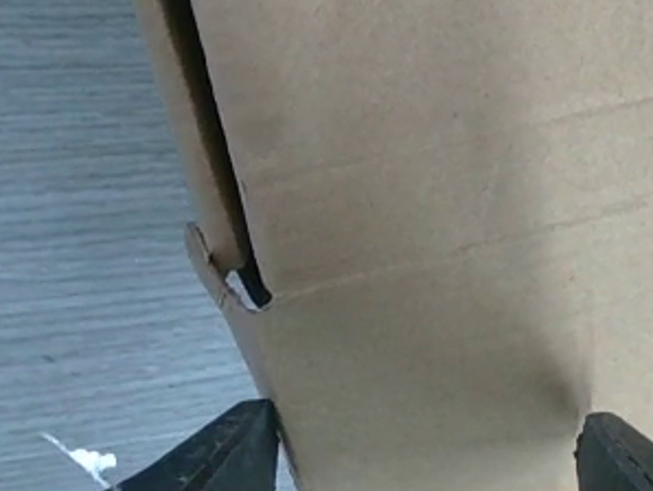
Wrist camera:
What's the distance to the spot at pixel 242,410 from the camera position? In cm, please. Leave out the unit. 14
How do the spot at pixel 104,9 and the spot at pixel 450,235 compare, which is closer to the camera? spot at pixel 450,235
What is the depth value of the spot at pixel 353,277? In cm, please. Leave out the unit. 14
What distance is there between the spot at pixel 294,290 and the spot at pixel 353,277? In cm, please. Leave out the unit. 1
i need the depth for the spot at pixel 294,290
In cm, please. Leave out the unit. 13
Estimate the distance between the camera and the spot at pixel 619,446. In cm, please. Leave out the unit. 11
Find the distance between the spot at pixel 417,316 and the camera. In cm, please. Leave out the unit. 14
